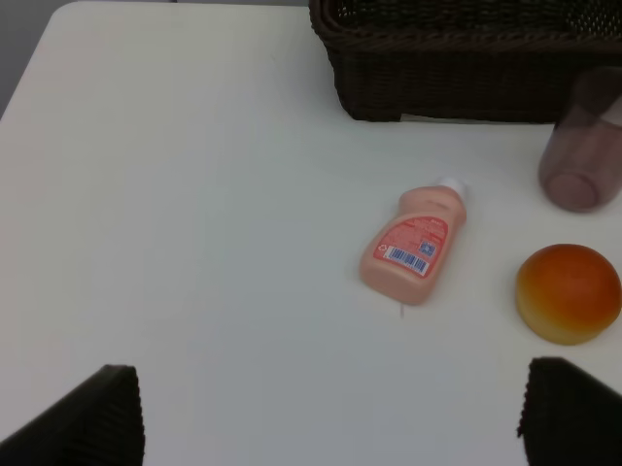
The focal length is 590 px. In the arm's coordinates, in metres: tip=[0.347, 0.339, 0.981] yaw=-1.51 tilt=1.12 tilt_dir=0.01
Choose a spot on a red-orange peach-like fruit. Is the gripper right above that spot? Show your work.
Red-orange peach-like fruit: pixel (569, 292)
Spot straight below the gripper: below the picture
Gap right in the picture ≈ 0.187 m
Gap up in the picture ≈ 0.171 m
Picture right, in the arm's axes = (cos(yaw), sin(yaw)) = (cos(-1.51), sin(-1.51)) = (0.061, -0.998)
Picture up, in the arm's axes = (-sin(yaw), cos(yaw)) = (0.998, 0.061)
Move = gap right * picture right + gap up * picture up = 0.187 * (0.061, -0.998) + 0.171 * (0.998, 0.061) = (0.182, -0.176) m
Target = tip + move = (0.347, 0.339) + (0.182, -0.176) = (0.529, 0.163) m
Length of the move = sqrt(0.182^2 + (-0.176)^2) = 0.253 m
Lined up (within 0.02 m)? 0.253 >= 0.02, so no
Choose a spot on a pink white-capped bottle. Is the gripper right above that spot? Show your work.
Pink white-capped bottle: pixel (412, 243)
Spot straight below the gripper: below the picture
Gap right in the picture ≈ 0.089 m
Gap up in the picture ≈ 0.214 m
Picture right, in the arm's axes = (cos(yaw), sin(yaw)) = (cos(-1.51), sin(-1.51)) = (0.061, -0.998)
Picture up, in the arm's axes = (-sin(yaw), cos(yaw)) = (0.998, 0.061)
Move = gap right * picture right + gap up * picture up = 0.089 * (0.061, -0.998) + 0.214 * (0.998, 0.061) = (0.219, -0.076) m
Target = tip + move = (0.347, 0.339) + (0.219, -0.076) = (0.566, 0.263) m
Length of the move = sqrt(0.219^2 + (-0.076)^2) = 0.232 m
Lined up (within 0.02 m)? 0.232 >= 0.02, so no
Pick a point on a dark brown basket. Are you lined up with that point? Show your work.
Dark brown basket: pixel (466, 68)
Spot straight below the gripper: below the picture
Gap right in the picture ≈ 0.138 m
Gap up in the picture ≈ 0.358 m
Picture right, in the arm's axes = (cos(yaw), sin(yaw)) = (cos(-1.51), sin(-1.51)) = (0.061, -0.998)
Picture up, in the arm's axes = (-sin(yaw), cos(yaw)) = (0.998, 0.061)
Move = gap right * picture right + gap up * picture up = 0.138 * (0.061, -0.998) + 0.358 * (0.998, 0.061) = (0.366, -0.116) m
Target = tip + move = (0.347, 0.339) + (0.366, -0.116) = (0.713, 0.223) m
Length of the move = sqrt(0.366^2 + (-0.116)^2) = 0.384 m
Lined up (within 0.02 m)? 0.384 >= 0.02, so no
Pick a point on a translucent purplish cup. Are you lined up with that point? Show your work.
Translucent purplish cup: pixel (585, 146)
Spot straight below the gripper: below the picture
Gap right in the picture ≈ 0.214 m
Gap up in the picture ≈ 0.276 m
Picture right, in the arm's axes = (cos(yaw), sin(yaw)) = (cos(-1.51), sin(-1.51)) = (0.061, -0.998)
Picture up, in the arm's axes = (-sin(yaw), cos(yaw)) = (0.998, 0.061)
Move = gap right * picture right + gap up * picture up = 0.214 * (0.061, -0.998) + 0.276 * (0.998, 0.061) = (0.289, -0.197) m
Target = tip + move = (0.347, 0.339) + (0.289, -0.197) = (0.636, 0.142) m
Length of the move = sqrt(0.289^2 + (-0.197)^2) = 0.350 m
Lined up (within 0.02 m)? 0.350 >= 0.02, so no
